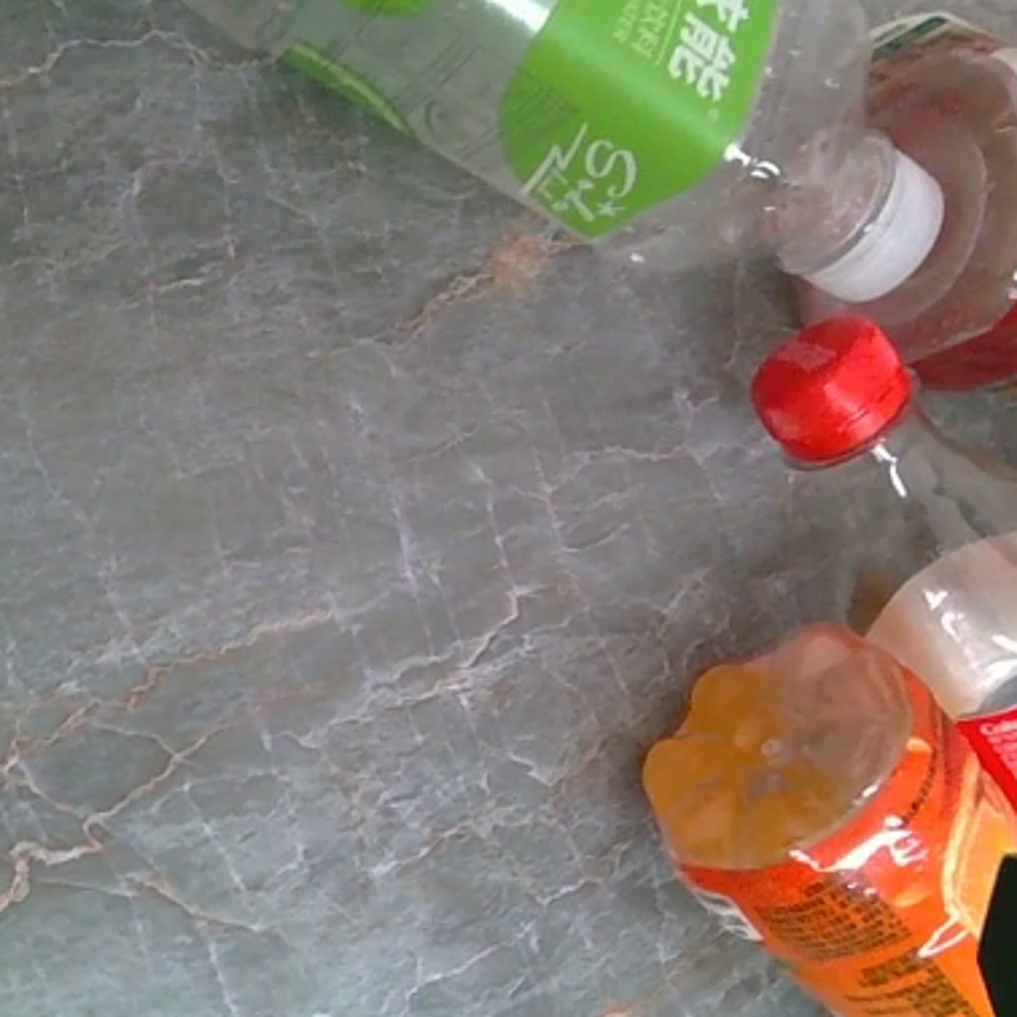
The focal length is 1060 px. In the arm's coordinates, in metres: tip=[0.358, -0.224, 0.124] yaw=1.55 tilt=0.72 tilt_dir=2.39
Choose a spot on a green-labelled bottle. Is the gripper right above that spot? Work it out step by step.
Green-labelled bottle: at (595, 49)
Where the gripper would land: (159, 749)
Offset right in the picture ≈ 0.057 m
Offset up in the picture ≈ 0.116 m
Picture right, in the arm's axes = (cos(yaw), sin(yaw)) = (cos(1.55), sin(1.55)) = (0.021, 1.000)
Picture up, in the arm's axes = (-sin(yaw), cos(yaw)) = (-1.000, 0.021)
Move = offset right * picture right + offset up * picture up = 0.057 * (0.021, 1.000) + 0.116 * (-1.000, 0.021) = (-0.115, 0.059) m
New position = tip + move = (0.358, -0.224) + (-0.115, 0.059) = (0.243, -0.165) m
Distance to move = sqrt((-0.115)^2 + 0.059^2) = 0.129 m
Lined up (within 0.02 m)? 0.129 >= 0.02, so no
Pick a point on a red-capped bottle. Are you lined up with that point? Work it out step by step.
Red-capped bottle: at (838, 386)
Where the gripper would land: (159, 749)
Offset right in the picture ≈ 0.124 m
Offset up in the picture ≈ 0.068 m
Picture right, in the arm's axes = (cos(yaw), sin(yaw)) = (cos(1.55), sin(1.55)) = (0.021, 1.000)
Picture up, in the arm's axes = (-sin(yaw), cos(yaw)) = (-1.000, 0.021)
Move = offset right * picture right + offset up * picture up = 0.124 * (0.021, 1.000) + 0.068 * (-1.000, 0.021) = (-0.065, 0.125) m
New position = tip + move = (0.358, -0.224) + (-0.065, 0.125) = (0.293, -0.099) m
Distance to move = sqrt((-0.065)^2 + 0.125^2) = 0.141 m
Lined up (within 0.02 m)? 0.141 >= 0.02, so no
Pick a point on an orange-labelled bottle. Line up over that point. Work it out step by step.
Orange-labelled bottle: at (827, 827)
Where the gripper would land: (159, 749)
Offset right in the picture ≈ 0.103 m
Offset up in the picture ≈ -0.016 m
Picture right, in the arm's axes = (cos(yaw), sin(yaw)) = (cos(1.55), sin(1.55)) = (0.021, 1.000)
Picture up, in the arm's axes = (-sin(yaw), cos(yaw)) = (-1.000, 0.021)
Move = offset right * picture right + offset up * picture up = 0.103 * (0.021, 1.000) + (-0.016) * (-1.000, 0.021) = (0.018, 0.103) m
New position = tip + move = (0.358, -0.224) + (0.018, 0.103) = (0.376, -0.121) m
Distance to move = sqrt(0.018^2 + 0.103^2) = 0.105 m
Already lined up (within 0.02 m)? 0.105 >= 0.02, so no
